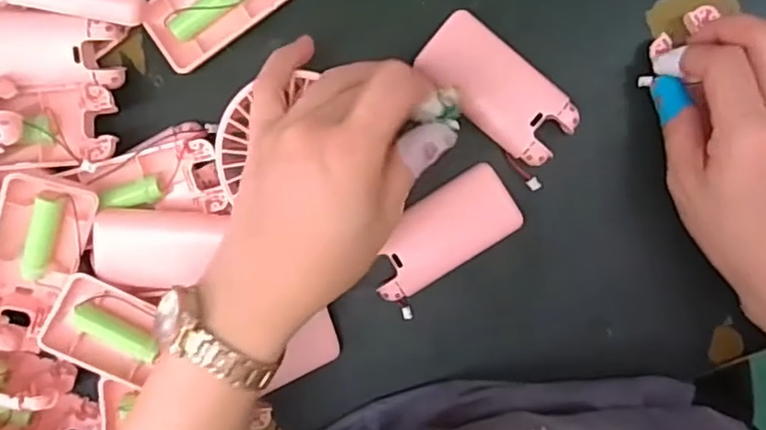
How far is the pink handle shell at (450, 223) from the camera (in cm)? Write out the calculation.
Edges: (377, 290), (516, 203)
Actual size ≈ 9.6 cm
Apparent size = √((516 − 377)² + (290 − 203)²) = 164 px
Focal length ≈ 620 px
Distance = focal length × actual size / apparent size = 620 × 9.6 / 164 = 36.3 cm
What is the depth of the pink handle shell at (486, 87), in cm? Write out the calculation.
Edges: (443, 23), (572, 133)
Actual size ≈ 9.8 cm
Apparent size = √((572 − 443)² + (133 − 23)²) = 170 px
Distance = focal length × actual size / apparent size = 620 × 9.8 / 170 = 35.7 cm
